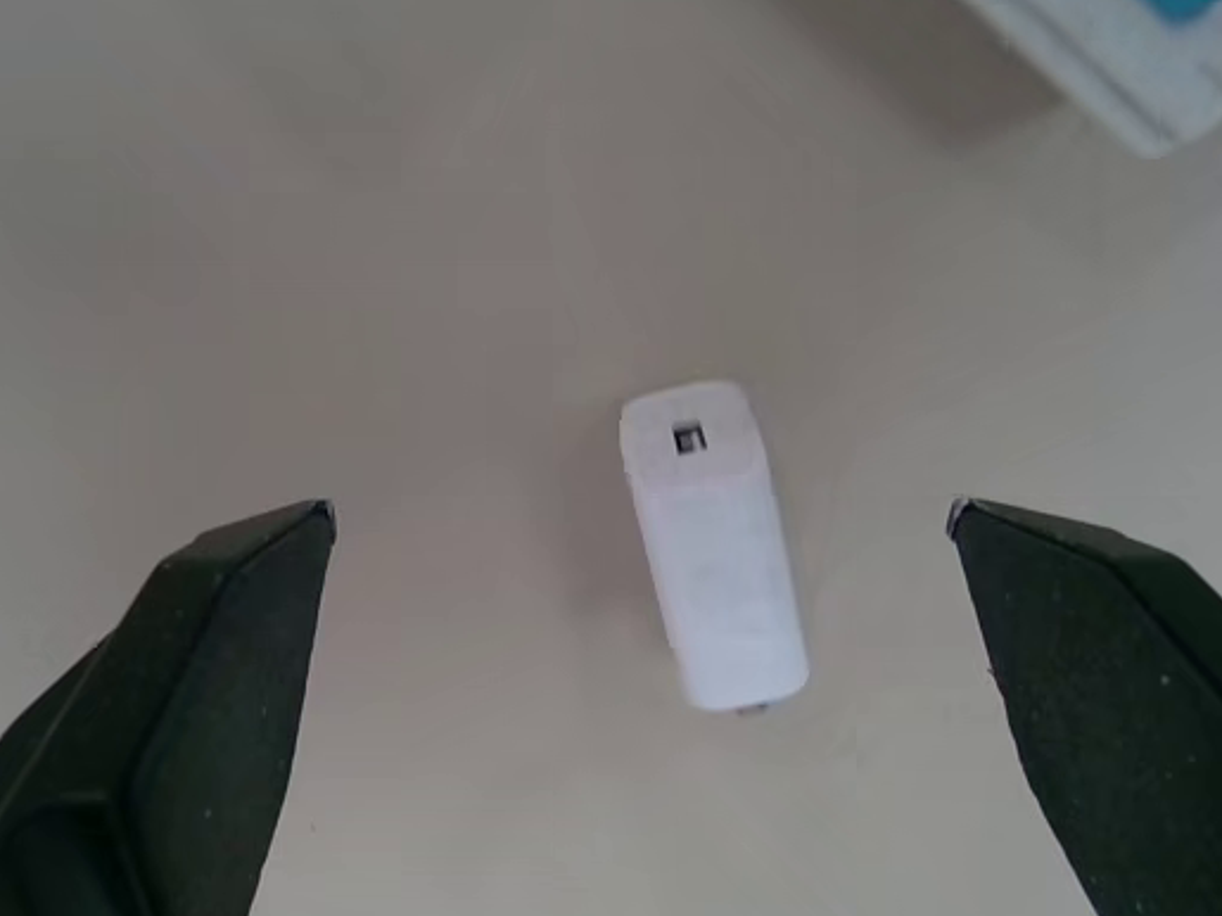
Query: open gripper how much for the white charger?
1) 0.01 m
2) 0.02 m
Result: 2
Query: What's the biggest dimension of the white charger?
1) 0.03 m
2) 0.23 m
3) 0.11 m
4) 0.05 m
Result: 4
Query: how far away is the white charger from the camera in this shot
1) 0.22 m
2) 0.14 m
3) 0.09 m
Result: 2
